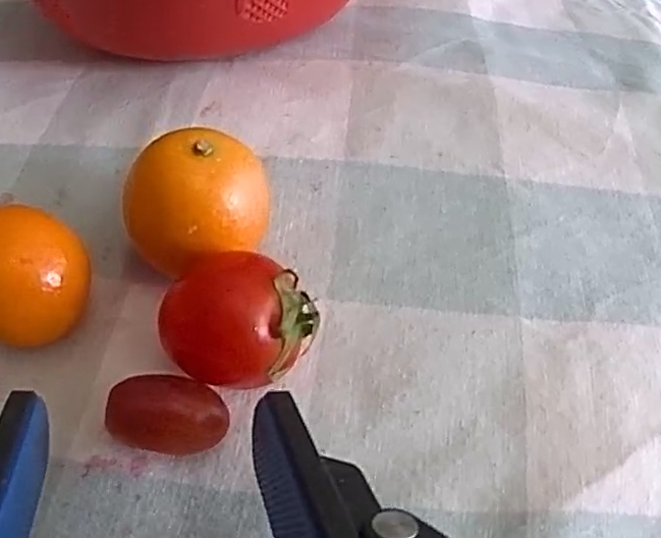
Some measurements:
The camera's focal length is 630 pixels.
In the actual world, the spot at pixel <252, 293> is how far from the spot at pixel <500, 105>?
I get 13.6 centimetres.
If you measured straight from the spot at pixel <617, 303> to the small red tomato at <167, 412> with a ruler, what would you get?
Estimated: 12.7 centimetres.
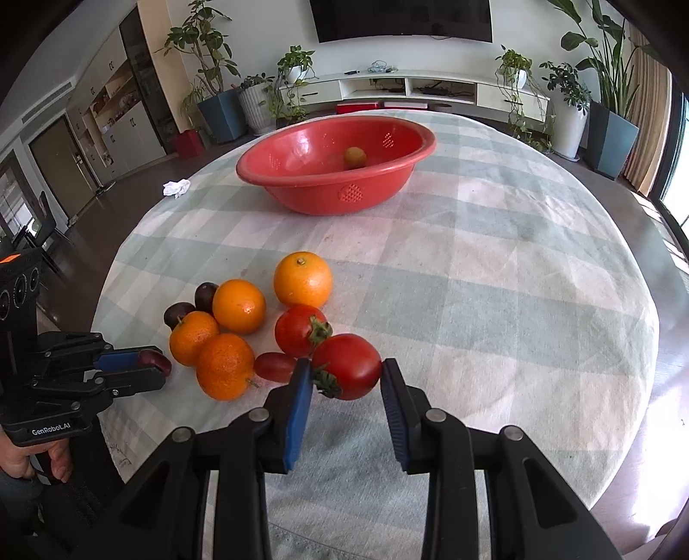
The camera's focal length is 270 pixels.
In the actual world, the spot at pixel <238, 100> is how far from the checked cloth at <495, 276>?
I get 268.1 centimetres.
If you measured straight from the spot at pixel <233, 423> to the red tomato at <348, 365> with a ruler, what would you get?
Estimated: 5.3 centimetres.
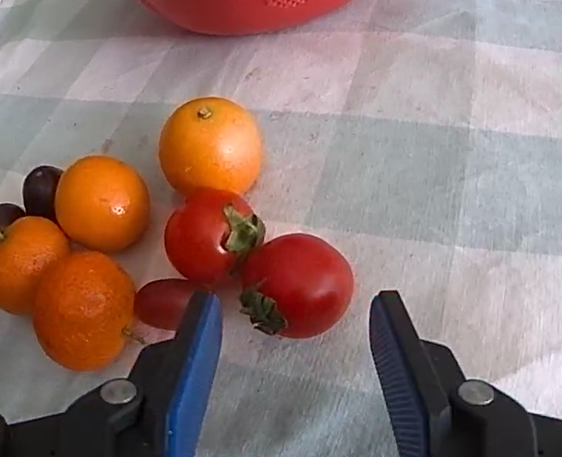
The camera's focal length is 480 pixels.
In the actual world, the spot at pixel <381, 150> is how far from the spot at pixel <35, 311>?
I get 13.7 centimetres.
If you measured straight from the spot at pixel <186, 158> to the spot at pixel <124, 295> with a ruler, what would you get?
Estimated: 5.0 centimetres.
